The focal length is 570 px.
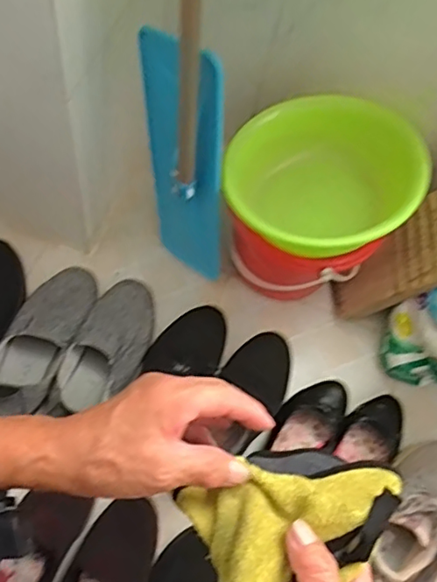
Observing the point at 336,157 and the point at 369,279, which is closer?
the point at 336,157

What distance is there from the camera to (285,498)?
35.6 cm

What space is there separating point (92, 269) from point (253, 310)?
0.898 feet

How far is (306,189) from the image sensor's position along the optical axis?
2.644ft

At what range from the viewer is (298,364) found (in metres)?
0.90

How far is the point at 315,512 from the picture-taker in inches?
13.81

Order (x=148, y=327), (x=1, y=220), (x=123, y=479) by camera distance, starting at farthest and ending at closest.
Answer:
1. (x=1, y=220)
2. (x=148, y=327)
3. (x=123, y=479)

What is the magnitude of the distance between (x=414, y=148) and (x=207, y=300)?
35.9 cm

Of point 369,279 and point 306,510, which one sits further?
point 369,279

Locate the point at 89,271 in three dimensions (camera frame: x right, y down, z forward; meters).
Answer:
(-0.204, -0.029, 0.895)

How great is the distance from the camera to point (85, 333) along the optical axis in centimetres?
80.7

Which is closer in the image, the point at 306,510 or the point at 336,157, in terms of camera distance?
the point at 306,510

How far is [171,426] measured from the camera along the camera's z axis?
13.57 inches

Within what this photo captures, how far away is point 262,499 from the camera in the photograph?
0.36m

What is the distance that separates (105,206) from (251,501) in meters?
0.65

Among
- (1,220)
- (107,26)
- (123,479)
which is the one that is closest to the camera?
(123,479)

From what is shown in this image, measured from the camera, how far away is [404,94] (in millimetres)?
864

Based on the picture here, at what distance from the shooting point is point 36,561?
2.272 feet

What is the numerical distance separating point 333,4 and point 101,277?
50.5cm

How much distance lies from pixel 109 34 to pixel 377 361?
599 millimetres

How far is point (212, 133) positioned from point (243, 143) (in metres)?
0.11

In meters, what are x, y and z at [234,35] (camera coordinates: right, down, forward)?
(0.019, -0.352, 0.842)

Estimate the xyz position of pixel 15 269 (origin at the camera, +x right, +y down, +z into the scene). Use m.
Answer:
(-0.314, -0.032, 0.863)
